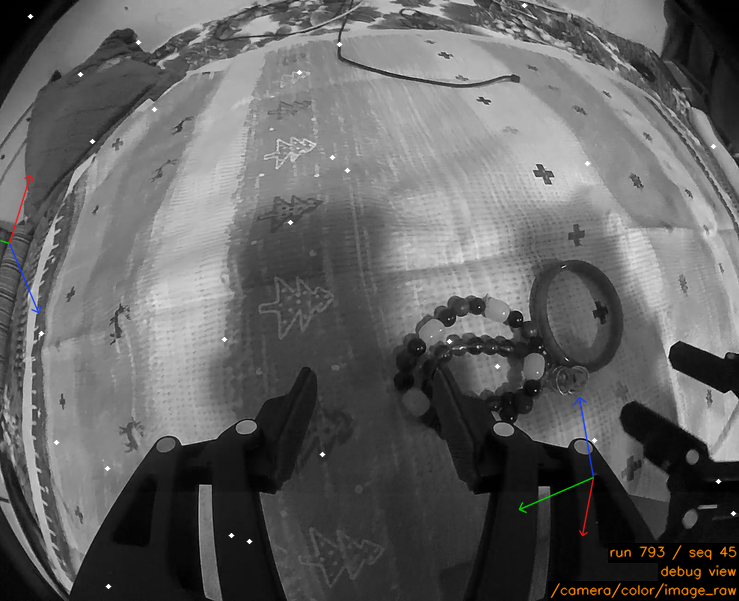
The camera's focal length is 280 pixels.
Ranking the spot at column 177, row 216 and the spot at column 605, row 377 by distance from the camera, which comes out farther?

spot at column 177, row 216

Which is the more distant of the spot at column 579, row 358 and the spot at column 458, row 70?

spot at column 458, row 70

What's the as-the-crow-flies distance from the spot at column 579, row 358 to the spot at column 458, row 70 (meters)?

0.323

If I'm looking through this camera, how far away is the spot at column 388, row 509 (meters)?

0.111

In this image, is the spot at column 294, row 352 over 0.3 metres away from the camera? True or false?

False

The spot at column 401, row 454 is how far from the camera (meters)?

0.123

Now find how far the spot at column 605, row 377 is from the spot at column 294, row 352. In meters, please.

0.188

